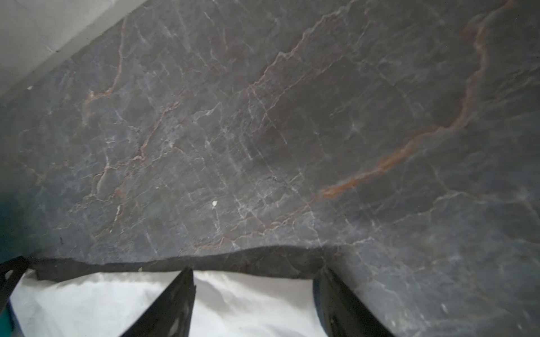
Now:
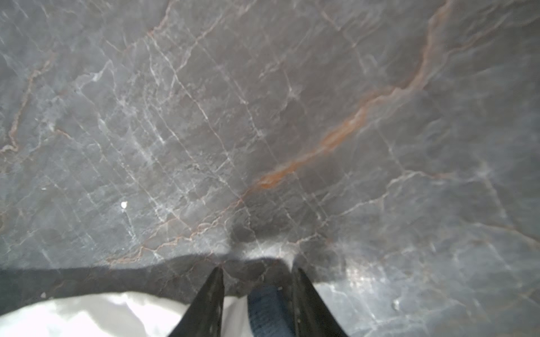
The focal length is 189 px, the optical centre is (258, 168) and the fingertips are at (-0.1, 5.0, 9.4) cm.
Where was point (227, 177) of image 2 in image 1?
[298, 187]
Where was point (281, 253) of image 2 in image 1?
[339, 251]
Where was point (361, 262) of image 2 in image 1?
[410, 265]
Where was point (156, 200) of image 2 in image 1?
[240, 201]
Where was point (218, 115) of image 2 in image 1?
[295, 141]
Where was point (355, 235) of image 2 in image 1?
[405, 241]
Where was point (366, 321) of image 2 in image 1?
[415, 320]
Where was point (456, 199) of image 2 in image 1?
[498, 217]
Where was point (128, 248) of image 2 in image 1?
[213, 237]
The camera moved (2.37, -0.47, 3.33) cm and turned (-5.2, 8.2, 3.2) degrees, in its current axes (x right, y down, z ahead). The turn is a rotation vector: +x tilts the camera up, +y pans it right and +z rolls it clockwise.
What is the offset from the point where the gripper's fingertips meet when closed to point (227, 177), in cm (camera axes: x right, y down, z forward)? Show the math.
In image 1: (298, 187)
Lens distortion: small
With the camera's turn undone = (298, 187) rotated by (5.2, -8.2, -3.2) degrees = (271, 168)
Parallax in x = 271 - 227 = 44 px
Pixels from centre = 271 - 258 = 13 px
Depth = (focal length · move right - pixels from centre · move ahead) / parallax = (189 · 2.37 - 13 · 3.33) / 44 = (447.93 - 43.29) / 44 = 404.64 / 44 = 9.2 cm
Right of the camera = (x - centre x) · depth / focal length = (227 - 258) · 9.2 / 189 = -1.5 cm
Down from the camera = (y - centre y) · depth / focal length = (177 - 168) · 9.2 / 189 = 0.4 cm
From the fingertips = (right, down, depth) - fingertips = (-1.5, 0.4, 9.2) - (-0.1, 5.0, 9.4) = (-1.4, -4.6, -0.2) cm
Between the fingers? no
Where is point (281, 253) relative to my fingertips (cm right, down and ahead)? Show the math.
In image 1: (339, 251)
Lens distortion: small
With the camera's turn undone = (339, 251) rotated by (5.2, -8.2, -3.2) degrees = (310, 224)
Parallax in x = 310 - 281 = 29 px
Pixels from centre = 310 - 258 = 52 px
Depth = (focal length · move right - pixels from centre · move ahead) / parallax = (189 · 2.37 - 52 · 3.33) / 29 = (447.93 - 173.16) / 29 = 274.77 / 29 = 9.5 cm
Right of the camera ≈ 1.2 cm
Down from the camera ≈ 4.0 cm
From the fingertips = (right, down, depth) - fingertips = (1.2, 4.0, 9.5) - (-0.1, 5.0, 9.4) = (1.3, -1.0, 0.1) cm
Between the fingers? maybe
